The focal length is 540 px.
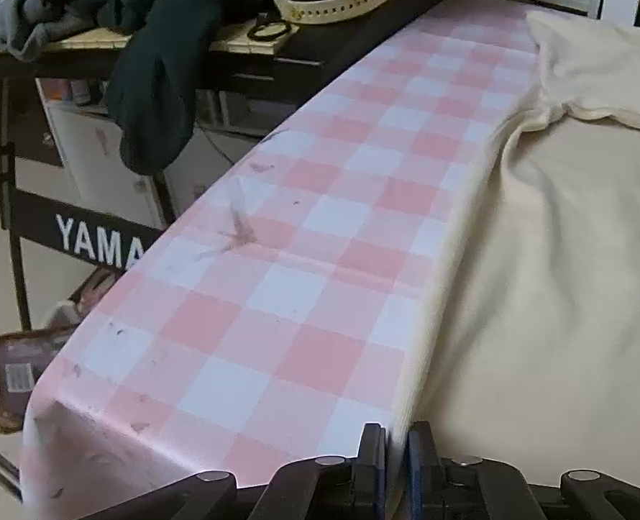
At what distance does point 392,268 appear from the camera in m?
0.218

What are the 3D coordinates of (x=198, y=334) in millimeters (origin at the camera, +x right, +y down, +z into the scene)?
(-46, 27, 199)

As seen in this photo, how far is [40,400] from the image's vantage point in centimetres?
19.0

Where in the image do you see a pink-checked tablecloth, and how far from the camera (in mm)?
(280,271), 221 mm

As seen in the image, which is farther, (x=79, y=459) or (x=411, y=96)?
(x=411, y=96)

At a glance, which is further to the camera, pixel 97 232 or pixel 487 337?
pixel 97 232

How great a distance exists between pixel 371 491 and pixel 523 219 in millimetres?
169

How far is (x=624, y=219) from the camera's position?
22.7 cm

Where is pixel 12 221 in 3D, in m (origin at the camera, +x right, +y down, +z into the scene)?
(-0.650, -0.091, 0.998)

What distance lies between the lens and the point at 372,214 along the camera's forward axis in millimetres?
245

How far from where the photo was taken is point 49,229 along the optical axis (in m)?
0.946

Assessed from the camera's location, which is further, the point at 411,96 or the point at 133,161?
the point at 133,161

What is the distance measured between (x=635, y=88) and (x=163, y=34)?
14.13 inches

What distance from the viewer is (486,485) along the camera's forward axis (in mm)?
86

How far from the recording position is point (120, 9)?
43.8 centimetres

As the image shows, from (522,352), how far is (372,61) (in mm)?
276

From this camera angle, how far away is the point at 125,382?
7.28 inches

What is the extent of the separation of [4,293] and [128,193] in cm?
52.8
